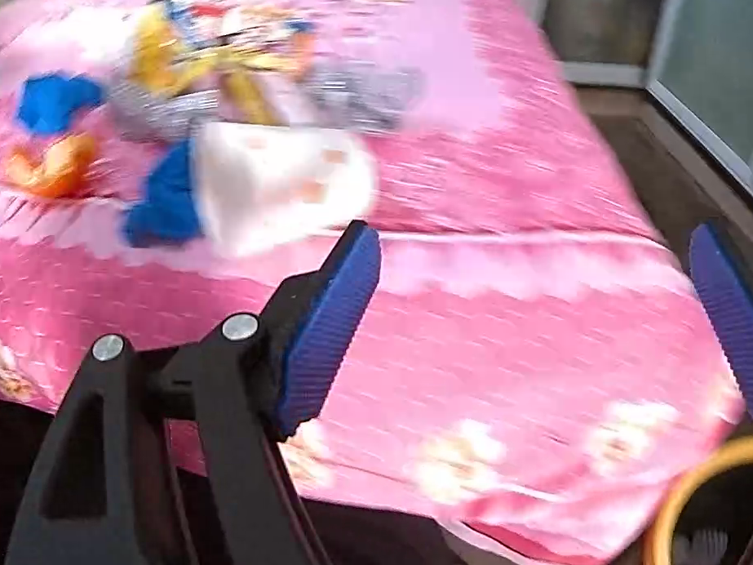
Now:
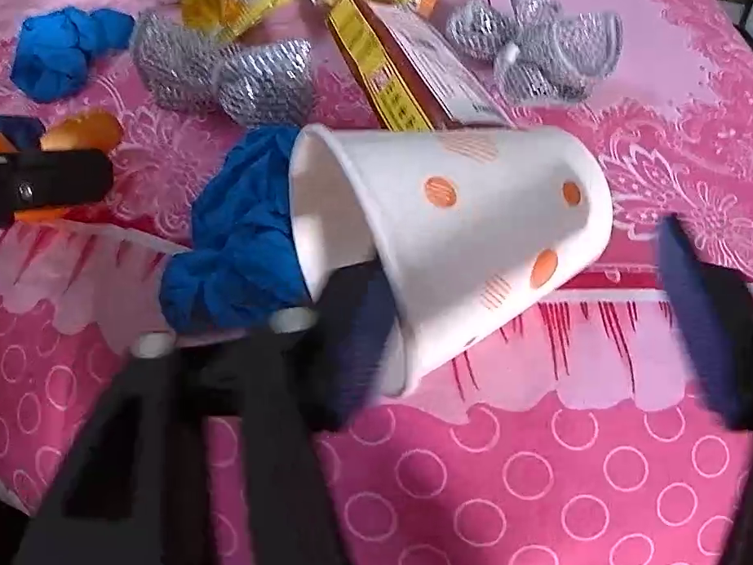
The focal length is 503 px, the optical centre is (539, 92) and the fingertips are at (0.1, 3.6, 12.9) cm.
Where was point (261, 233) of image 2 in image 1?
[180, 192]
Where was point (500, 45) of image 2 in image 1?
[338, 94]
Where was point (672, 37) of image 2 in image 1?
[486, 86]
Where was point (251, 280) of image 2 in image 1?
[175, 216]
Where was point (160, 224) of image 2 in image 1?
[122, 196]
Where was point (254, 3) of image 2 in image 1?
[183, 74]
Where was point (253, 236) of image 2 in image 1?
[175, 193]
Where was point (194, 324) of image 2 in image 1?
[143, 240]
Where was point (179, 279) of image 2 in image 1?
[133, 219]
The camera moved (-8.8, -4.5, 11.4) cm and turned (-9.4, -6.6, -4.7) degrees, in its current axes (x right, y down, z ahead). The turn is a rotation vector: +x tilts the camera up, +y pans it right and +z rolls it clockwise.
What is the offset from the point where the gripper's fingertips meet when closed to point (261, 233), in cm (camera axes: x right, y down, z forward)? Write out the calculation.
Same point in image 1: (180, 192)
Lens distortion: noticeable, but triangulation still works here
Corrected for the turn = (180, 192) rotated by (9.4, 6.6, 4.7) degrees = (262, 79)
Disparity in y = 79 - 233 = -154 px
Pixels from centre = 79 - 92 = -13 px
Depth = (focal length · move down - pixels from centre · move ahead) / disparity = (503 · (-4.5) - (-13) · 11.4) / (-154) = (-2263.5 - (-148.2)) / (-154) = -2115.3 / (-154) = 13.7 cm
Right of the camera ≈ -8.8 cm
Down from the camera ≈ 4.5 cm
Offset = (right, down, depth) - fingertips = (-8.8, 4.5, 13.7) - (0.1, 3.6, 12.9) = (-8.9, 0.9, 0.8) cm
Would the fingertips close on that exact spot? no
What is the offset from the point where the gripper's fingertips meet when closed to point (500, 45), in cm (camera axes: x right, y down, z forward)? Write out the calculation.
Same point in image 1: (338, 94)
Lens distortion: too large to triangulate
Depth ≈ 26.6 cm
Right of the camera = (x - centre x) · depth / focal length = (500 - 539) · 26.6 / 503 = -2.1 cm
Down from the camera = (y - centre y) · depth / focal length = (45 - 92) · 26.6 / 503 = -2.5 cm
Offset = (right, down, depth) - fingertips = (-2.1, -2.5, 26.6) - (0.1, 3.6, 12.9) = (-2.2, -6.1, 13.7) cm
Would the fingertips close on that exact spot? no
